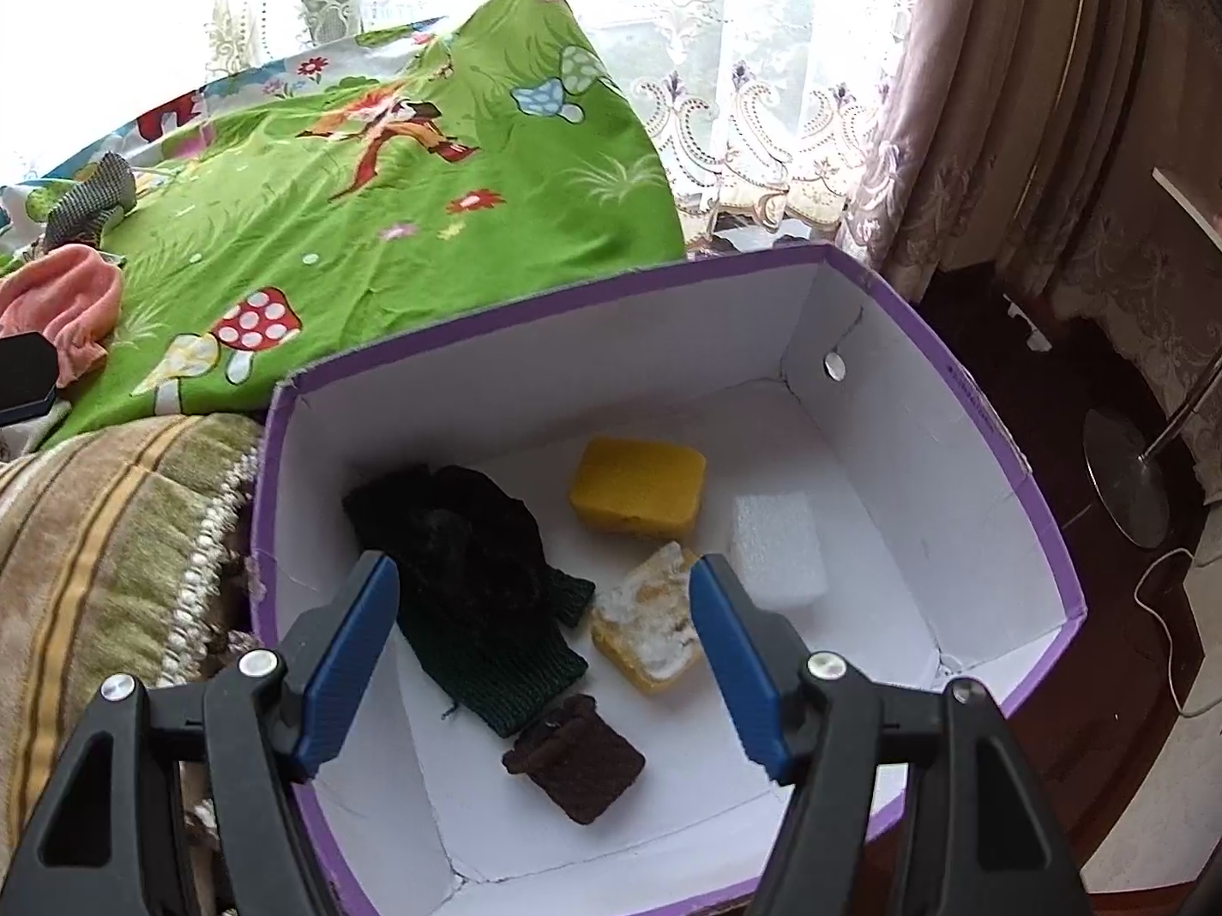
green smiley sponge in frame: no
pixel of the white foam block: (780, 551)
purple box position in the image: (991, 435)
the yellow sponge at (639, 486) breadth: 0.069 m
